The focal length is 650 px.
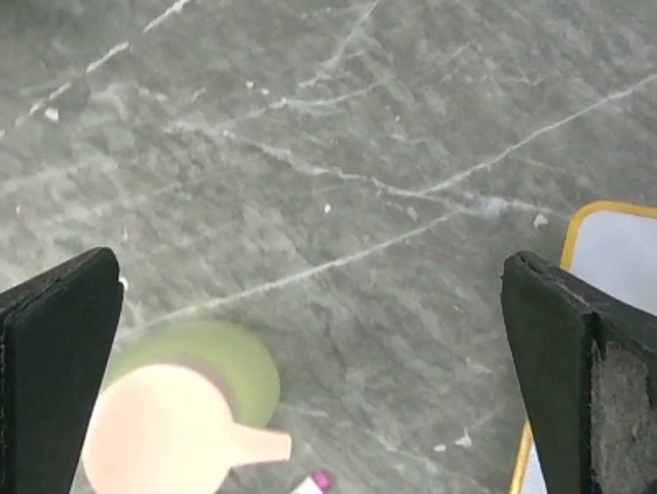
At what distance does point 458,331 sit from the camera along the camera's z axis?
412 mm

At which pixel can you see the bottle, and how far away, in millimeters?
(183,425), 212 millimeters

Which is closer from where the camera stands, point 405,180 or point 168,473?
point 168,473

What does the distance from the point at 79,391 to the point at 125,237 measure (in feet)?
0.900

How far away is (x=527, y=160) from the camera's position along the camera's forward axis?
426 mm

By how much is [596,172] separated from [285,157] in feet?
0.690

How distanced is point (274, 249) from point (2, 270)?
0.158m

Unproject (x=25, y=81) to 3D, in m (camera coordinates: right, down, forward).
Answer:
(-0.185, -0.101, 0.388)

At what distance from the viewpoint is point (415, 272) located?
411mm

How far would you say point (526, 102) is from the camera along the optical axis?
429 mm

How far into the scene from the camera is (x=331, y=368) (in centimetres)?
40.1

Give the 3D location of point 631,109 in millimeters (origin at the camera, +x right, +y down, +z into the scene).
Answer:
(211, -95, 439)

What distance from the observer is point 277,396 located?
1.214 feet

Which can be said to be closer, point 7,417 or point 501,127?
point 7,417

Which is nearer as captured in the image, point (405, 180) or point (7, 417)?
point (7, 417)

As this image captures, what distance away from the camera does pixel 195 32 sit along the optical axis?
40.3 cm

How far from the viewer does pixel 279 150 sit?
40.5 cm

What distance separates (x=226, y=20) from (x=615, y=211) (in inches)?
10.64
